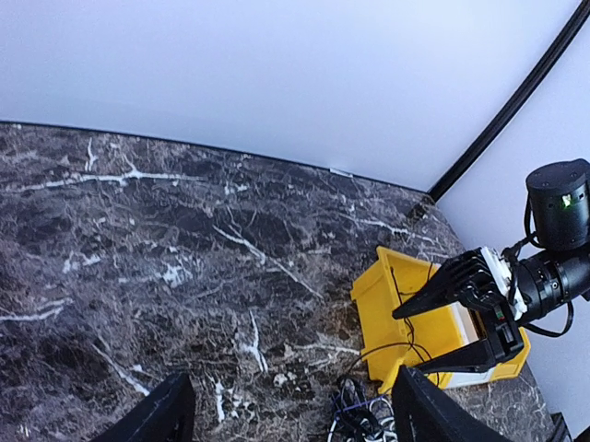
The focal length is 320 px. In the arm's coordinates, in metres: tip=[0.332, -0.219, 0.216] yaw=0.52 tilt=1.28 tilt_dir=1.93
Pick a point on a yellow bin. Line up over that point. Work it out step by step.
Yellow bin: pixel (445, 329)
Going straight down, the gripper lands at: (182, 440)
Error right in the picture: about 0.307 m
Error up in the picture: about 0.144 m
Picture right, in the arm's axes = (cos(yaw), sin(yaw)) = (cos(0.52), sin(0.52)) = (0.868, 0.497)
Picture up, in the arm's axes = (-sin(yaw), cos(yaw)) = (-0.497, 0.868)
Move = error right * picture right + error up * picture up = 0.307 * (0.868, 0.497) + 0.144 * (-0.497, 0.868) = (0.195, 0.278) m
New position = tip + move = (0.332, -0.219) + (0.195, 0.278) = (0.527, 0.059) m
Distance to move = sqrt(0.195^2 + 0.278^2) = 0.340 m
Already lined up (within 0.02 m)? 0.340 >= 0.02, so no
